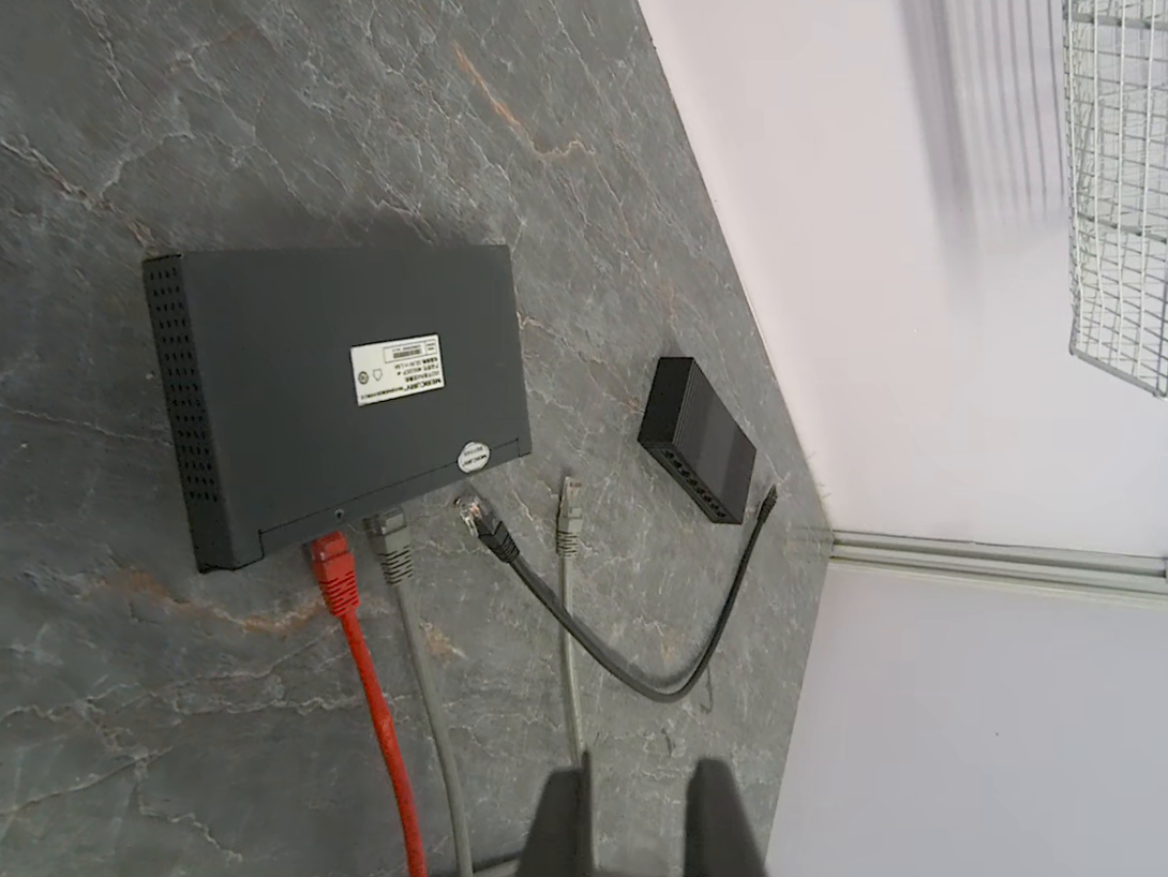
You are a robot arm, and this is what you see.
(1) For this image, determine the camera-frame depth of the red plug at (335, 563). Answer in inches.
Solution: Roughly 11.2 inches from the viewpoint.
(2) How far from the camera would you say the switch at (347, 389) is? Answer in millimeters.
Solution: Its depth is about 282 millimeters.
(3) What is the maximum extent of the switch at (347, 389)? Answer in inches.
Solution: It measures roughly 6.3 inches.
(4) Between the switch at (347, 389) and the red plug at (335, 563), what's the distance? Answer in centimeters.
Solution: Roughly 6.4 centimeters.
